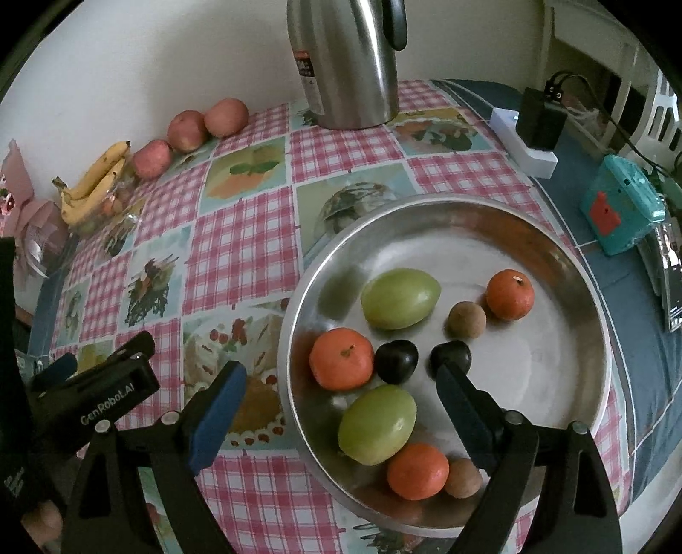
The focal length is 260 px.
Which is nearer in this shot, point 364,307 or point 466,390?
point 466,390

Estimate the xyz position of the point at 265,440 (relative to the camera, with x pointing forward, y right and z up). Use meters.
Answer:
(0.163, -0.054, -0.107)

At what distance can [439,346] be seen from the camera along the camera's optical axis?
154mm

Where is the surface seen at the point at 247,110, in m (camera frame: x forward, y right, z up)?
(0.338, -0.154, 0.303)

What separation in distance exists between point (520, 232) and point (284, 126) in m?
0.342

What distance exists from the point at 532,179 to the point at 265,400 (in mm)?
346

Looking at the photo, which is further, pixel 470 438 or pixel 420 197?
pixel 420 197

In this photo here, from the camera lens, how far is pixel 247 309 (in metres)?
0.209

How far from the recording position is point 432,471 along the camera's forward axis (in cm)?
11.2

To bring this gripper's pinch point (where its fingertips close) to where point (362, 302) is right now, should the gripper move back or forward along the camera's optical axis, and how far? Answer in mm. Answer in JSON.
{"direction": "forward", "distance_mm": 38}

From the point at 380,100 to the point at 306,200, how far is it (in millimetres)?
173

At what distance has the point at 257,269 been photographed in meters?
0.224

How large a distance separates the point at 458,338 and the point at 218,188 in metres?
0.310

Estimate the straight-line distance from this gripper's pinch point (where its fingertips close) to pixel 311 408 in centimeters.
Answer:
4.4

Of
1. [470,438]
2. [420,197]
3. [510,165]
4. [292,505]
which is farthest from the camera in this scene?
[510,165]

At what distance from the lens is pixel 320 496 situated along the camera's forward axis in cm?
13.9

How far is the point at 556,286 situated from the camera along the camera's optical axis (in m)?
0.154

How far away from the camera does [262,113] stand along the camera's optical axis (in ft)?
1.197

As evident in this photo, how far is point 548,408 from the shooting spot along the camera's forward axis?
13.0 cm

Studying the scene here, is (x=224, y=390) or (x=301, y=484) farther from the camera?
(x=301, y=484)

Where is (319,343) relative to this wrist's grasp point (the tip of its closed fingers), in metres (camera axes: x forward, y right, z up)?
(0.027, -0.014, 0.006)

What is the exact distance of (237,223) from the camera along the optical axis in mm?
254

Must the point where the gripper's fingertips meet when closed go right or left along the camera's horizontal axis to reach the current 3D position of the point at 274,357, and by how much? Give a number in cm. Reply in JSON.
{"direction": "left", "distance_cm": 5.0}

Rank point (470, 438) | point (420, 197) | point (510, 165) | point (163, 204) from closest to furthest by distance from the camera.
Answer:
point (470, 438), point (420, 197), point (510, 165), point (163, 204)

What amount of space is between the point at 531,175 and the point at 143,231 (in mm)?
510

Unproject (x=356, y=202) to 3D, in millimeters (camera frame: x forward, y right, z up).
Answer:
(235, 15, 85)

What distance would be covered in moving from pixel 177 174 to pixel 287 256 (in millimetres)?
292
